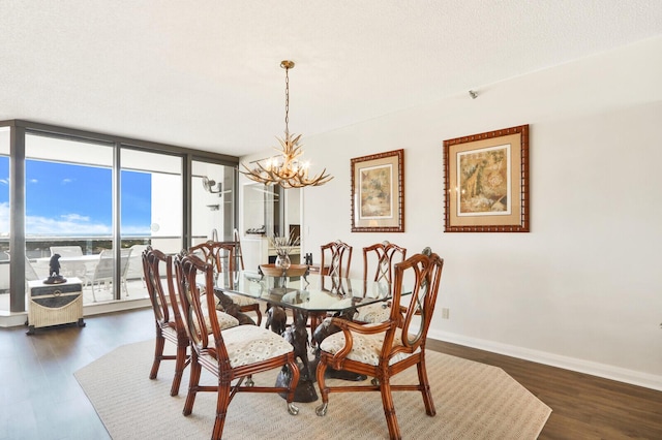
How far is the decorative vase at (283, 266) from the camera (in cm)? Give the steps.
Opposite edges: (283, 254), (283, 276)
Physical size ≈ 20.3 cm
Size in pixels = 276 - 254 = 22 px
Focal length ≈ 370 px
Distance = focal length · physical size / size in pixels = 370 · 20.3 / 22 = 341.4 cm
